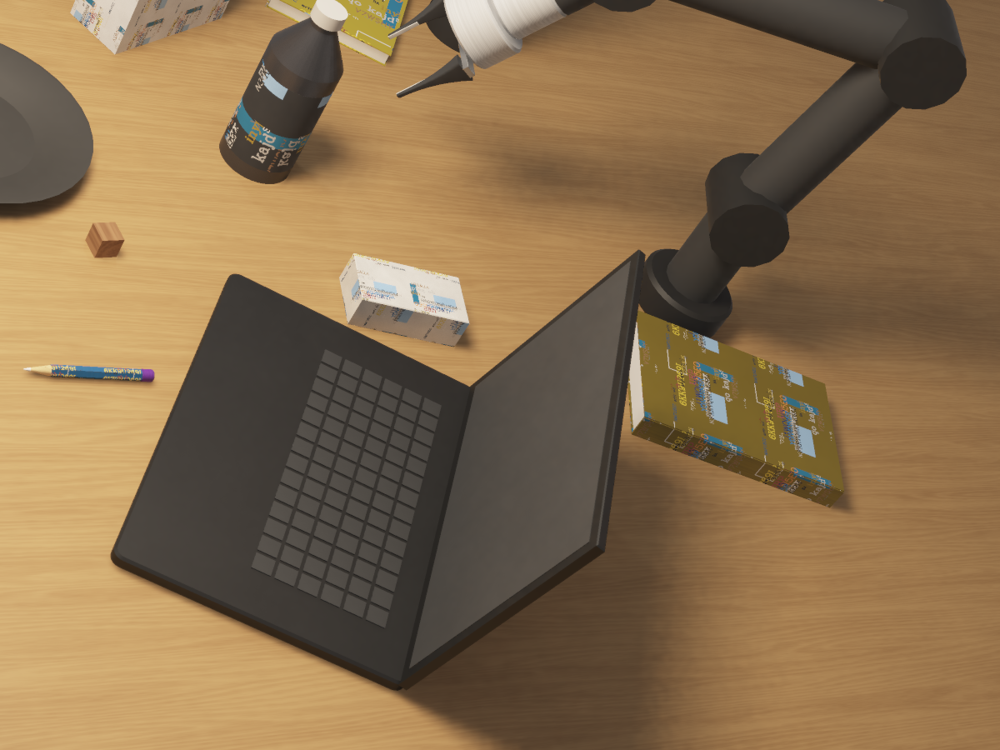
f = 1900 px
[INFO] the pencil @ (94, 372)-the book @ (732, 411) closer to camera: the pencil
[INFO] straight-line distance the book @ (732, 411) to the laptop @ (382, 478): 1.4 ft
[INFO] excess range of the spot at (624, 439) relative to the spot at (224, 472): 0.9 ft
